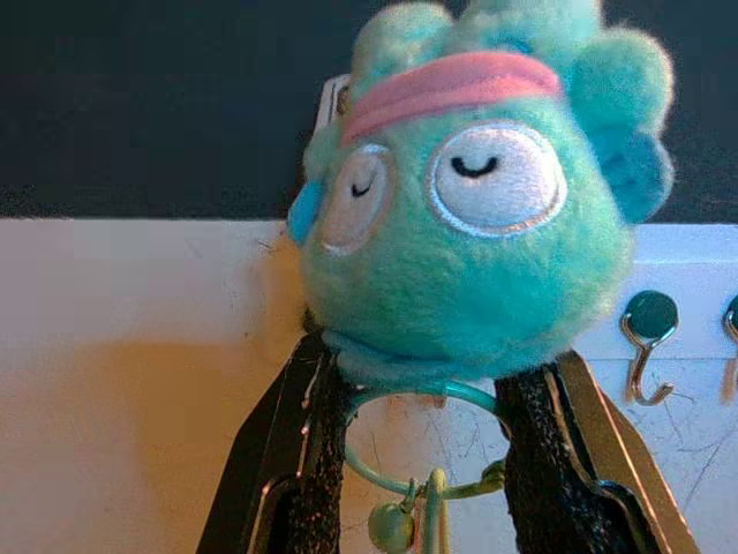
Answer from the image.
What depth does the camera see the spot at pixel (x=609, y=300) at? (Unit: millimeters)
The spot at pixel (x=609, y=300) has a depth from the camera of 76 millimeters.
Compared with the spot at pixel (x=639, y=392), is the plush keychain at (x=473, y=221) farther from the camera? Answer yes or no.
no
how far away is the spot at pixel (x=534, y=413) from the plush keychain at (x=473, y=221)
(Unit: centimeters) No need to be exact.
The straight-line distance between the plush keychain at (x=473, y=221) and the spot at pixel (x=534, y=413) is 3 centimeters.
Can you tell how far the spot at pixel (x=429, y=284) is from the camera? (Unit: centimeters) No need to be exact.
From where the picture was taken, the spot at pixel (x=429, y=284) is about 7 centimeters away.
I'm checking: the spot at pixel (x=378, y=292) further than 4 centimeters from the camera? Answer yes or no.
yes
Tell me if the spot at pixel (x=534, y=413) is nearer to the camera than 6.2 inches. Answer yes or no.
yes
